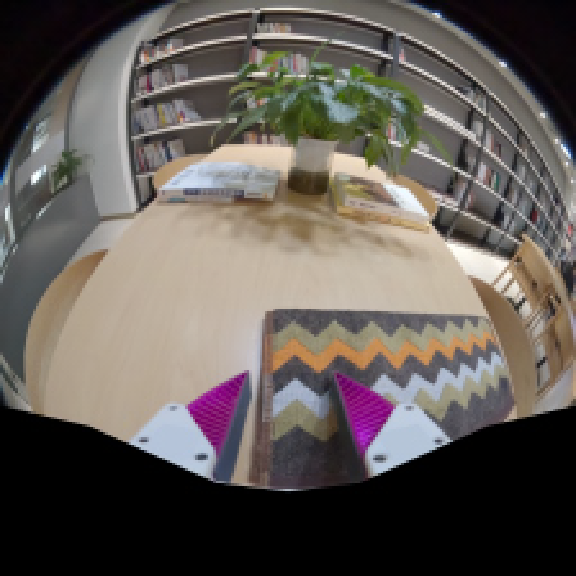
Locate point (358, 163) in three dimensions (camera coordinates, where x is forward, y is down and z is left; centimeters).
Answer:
(78.5, -50.5, -28.6)

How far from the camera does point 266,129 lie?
1.343 metres

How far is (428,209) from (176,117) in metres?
1.950

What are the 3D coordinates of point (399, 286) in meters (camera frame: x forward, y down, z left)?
(0.300, -0.001, -0.162)

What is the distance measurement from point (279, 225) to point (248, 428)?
1.020 ft

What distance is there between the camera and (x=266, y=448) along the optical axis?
0.140 metres

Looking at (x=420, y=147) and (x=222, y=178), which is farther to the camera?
(x=420, y=147)

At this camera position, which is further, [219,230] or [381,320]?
[219,230]

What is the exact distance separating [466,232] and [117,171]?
4047 mm

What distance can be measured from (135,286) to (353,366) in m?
0.286

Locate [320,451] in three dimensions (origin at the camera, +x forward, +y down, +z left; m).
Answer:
(0.140, 0.129, -0.025)

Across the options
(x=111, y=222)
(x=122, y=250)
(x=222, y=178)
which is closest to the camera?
(x=122, y=250)

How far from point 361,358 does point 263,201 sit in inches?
13.99

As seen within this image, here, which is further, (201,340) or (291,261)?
(291,261)

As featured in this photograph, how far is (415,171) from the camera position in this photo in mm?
1763

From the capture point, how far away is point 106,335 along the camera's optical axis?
0.199m

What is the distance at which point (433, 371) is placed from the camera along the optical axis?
19.4 centimetres

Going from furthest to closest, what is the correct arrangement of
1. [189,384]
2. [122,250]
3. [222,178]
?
1. [222,178]
2. [122,250]
3. [189,384]

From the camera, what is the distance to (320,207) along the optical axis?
43.9cm

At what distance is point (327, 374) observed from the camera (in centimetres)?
19.0

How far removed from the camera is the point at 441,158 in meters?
1.559

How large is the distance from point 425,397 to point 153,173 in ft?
7.555

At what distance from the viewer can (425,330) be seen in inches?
9.10
